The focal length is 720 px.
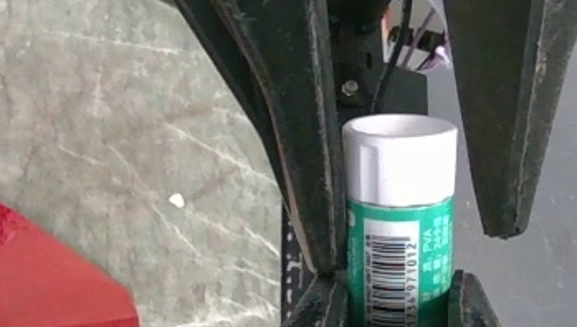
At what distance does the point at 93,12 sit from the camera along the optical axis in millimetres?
547

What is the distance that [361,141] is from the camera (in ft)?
0.38

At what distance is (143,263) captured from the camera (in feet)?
1.57

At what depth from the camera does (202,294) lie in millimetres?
483

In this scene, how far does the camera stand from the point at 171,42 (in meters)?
0.56

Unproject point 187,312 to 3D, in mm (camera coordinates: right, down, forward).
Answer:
(-62, 96, 475)

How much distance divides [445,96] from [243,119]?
188 mm

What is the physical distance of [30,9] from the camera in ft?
1.75

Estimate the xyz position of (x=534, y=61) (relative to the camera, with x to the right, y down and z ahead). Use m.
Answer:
(0.041, -0.017, 0.114)

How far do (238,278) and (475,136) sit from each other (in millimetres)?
371

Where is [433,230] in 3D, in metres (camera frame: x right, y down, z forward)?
(0.025, 0.011, 0.118)

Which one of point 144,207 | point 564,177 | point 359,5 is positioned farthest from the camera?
point 564,177

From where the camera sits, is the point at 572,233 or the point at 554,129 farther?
the point at 554,129

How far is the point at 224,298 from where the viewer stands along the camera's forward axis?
48.6 centimetres

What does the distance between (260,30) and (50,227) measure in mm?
397

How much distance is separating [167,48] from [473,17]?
0.44 m

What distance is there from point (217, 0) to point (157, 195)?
40.8 centimetres

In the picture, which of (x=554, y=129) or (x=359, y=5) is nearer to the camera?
(x=359, y=5)

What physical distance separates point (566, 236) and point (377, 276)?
54.2 cm

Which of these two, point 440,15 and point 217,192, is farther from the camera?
point 440,15

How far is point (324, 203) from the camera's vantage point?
0.12 meters

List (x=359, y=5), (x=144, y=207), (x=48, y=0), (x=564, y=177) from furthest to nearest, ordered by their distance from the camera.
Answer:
(x=564, y=177), (x=359, y=5), (x=48, y=0), (x=144, y=207)

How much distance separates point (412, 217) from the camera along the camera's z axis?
0.382 feet
